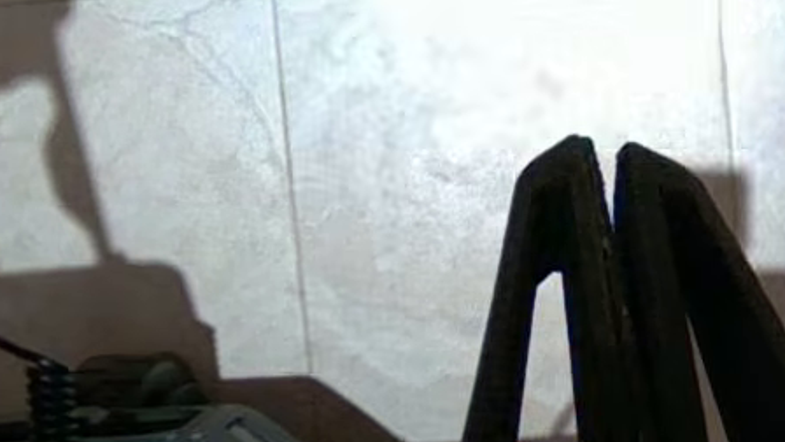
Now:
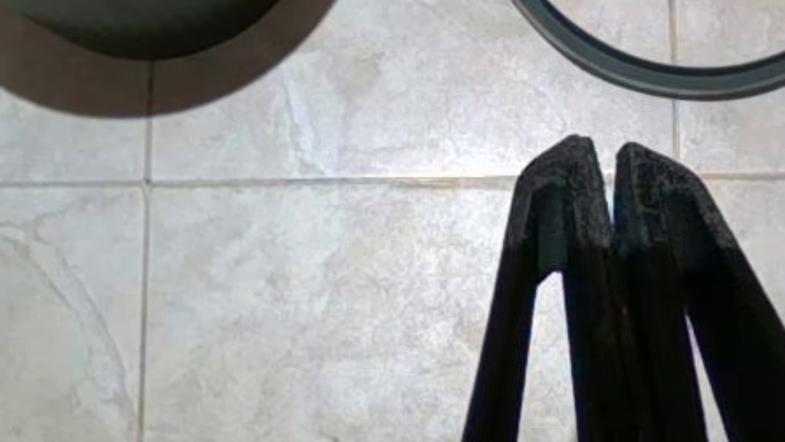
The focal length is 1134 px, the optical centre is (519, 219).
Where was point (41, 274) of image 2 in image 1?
[195, 62]
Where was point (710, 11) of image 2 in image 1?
out of view
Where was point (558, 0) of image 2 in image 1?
out of view
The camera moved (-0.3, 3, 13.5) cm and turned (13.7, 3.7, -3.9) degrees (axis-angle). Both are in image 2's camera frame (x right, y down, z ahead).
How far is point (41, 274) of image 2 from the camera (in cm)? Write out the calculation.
In image 1: (195, 62)
Lens distortion: small
Without the rotation = (195, 62) rotated by (-13.7, -3.7, 3.9) degrees = (119, 309)
Parallax in x = 119 - 41 = 78 px
Pixels from centre = 119 - 519 = -400 px
Depth = (focal length * move right - pixels from centre * move ahead) / parallax = (1134 * (-0.3) - (-400) * 13.5) / 78 = (-340.2 - (-5400)) / 78 = 5059.8 / 78 = 64.9 cm
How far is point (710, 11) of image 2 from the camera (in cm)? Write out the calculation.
In image 1: out of view, so can't triangulate
Depth: about 65.3 cm
